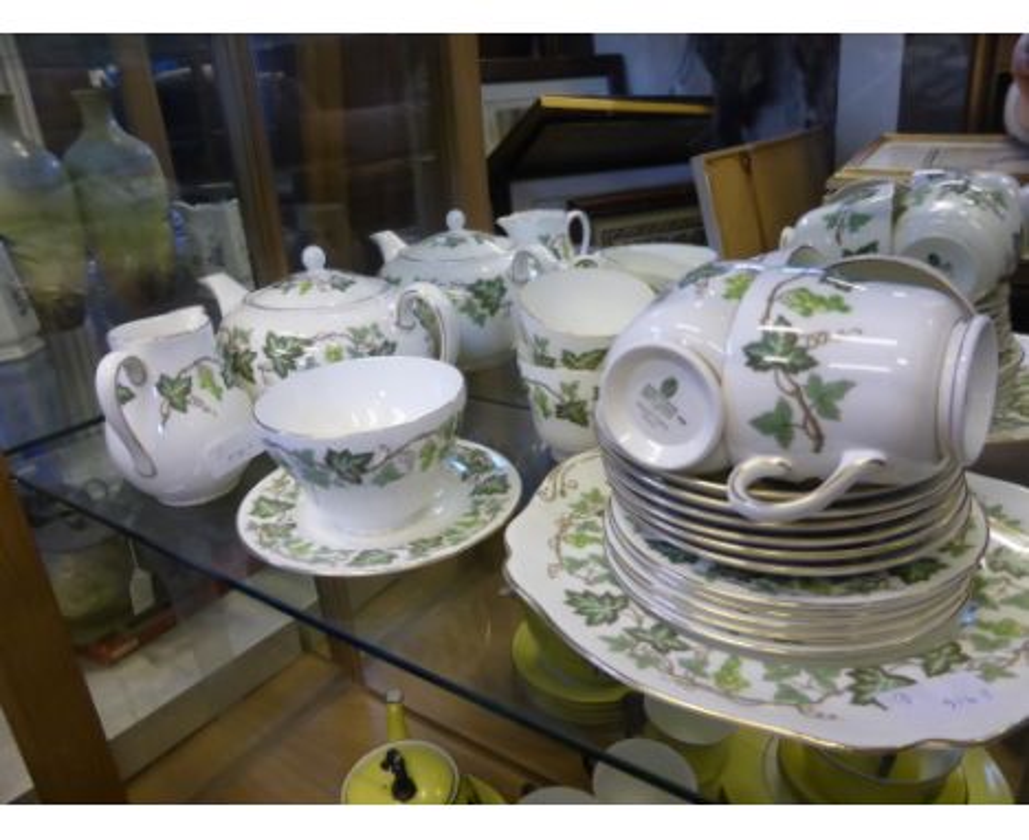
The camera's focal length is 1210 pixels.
**Question:** Along its longest axis, how long is the saucer @ <396, 548>? (Unit: inches) Round it.
**Answer:** Along its longest axis, the saucer @ <396, 548> measures 6 inches.

**Question:** Can you tell how far the saucer @ <396, 548> is from the camera? (Unit: inches) Round it.
**Answer:** Seen from the camera, the saucer @ <396, 548> lies at a depth of 25 inches.

**Question:** Distance, the teapot @ <326, 322> to the saucer @ <396, 548>? (Unit: inches) Round it.
**Answer:** Taking depth into account, the teapot @ <326, 322> and the saucer @ <396, 548> are 6 inches apart.

